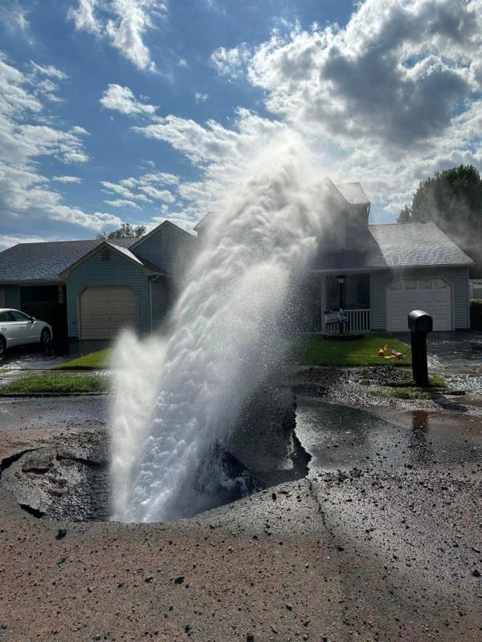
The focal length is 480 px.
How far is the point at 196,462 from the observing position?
17.6ft

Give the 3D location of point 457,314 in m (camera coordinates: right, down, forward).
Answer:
(9.52, -0.30, 21.14)

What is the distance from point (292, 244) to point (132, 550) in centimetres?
1019

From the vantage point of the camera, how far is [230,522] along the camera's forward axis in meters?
3.97

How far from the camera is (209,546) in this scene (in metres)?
3.56

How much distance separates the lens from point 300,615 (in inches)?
107

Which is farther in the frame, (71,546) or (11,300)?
(11,300)

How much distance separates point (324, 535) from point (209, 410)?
3099 millimetres

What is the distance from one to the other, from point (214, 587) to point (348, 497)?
178cm

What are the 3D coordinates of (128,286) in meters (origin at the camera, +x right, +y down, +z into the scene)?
(-5.06, -1.53, 21.53)

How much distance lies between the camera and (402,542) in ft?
11.7

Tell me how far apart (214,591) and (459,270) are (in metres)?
20.7

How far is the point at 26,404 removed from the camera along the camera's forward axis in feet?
31.0

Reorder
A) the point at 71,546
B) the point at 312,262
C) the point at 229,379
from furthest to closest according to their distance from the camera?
the point at 312,262
the point at 229,379
the point at 71,546

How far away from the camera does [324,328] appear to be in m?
20.9

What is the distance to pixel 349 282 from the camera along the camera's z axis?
78.9 feet

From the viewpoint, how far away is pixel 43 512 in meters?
4.39

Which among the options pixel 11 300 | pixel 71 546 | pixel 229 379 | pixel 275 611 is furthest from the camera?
pixel 11 300

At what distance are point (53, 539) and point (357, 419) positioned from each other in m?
4.83

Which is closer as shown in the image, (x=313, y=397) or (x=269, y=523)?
(x=269, y=523)

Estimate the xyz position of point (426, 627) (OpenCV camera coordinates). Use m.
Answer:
(1.03, 1.70, 2.66)

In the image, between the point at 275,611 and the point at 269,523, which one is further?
the point at 269,523

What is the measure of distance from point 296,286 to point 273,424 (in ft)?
56.0
